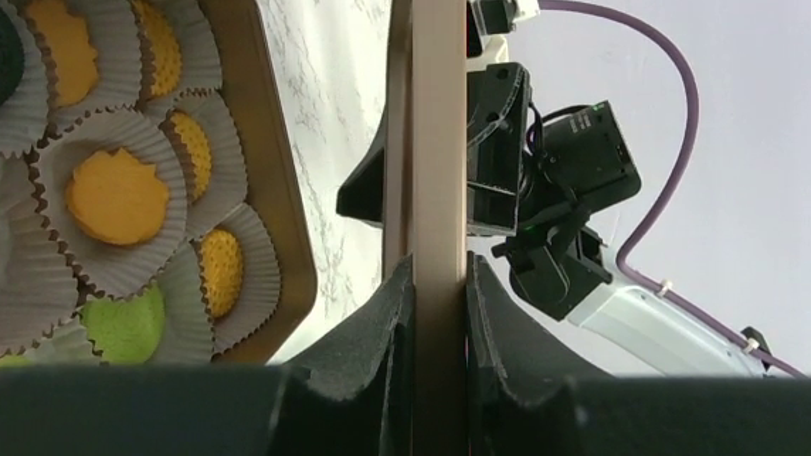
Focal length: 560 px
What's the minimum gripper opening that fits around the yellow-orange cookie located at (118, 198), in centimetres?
4.0 cm or so.

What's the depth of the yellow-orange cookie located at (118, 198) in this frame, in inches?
Roughly 9.3 in.

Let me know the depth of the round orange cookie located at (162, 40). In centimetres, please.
The depth is 27.1 cm.

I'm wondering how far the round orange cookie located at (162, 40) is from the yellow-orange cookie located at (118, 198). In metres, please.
Somewhere around 0.085 m.

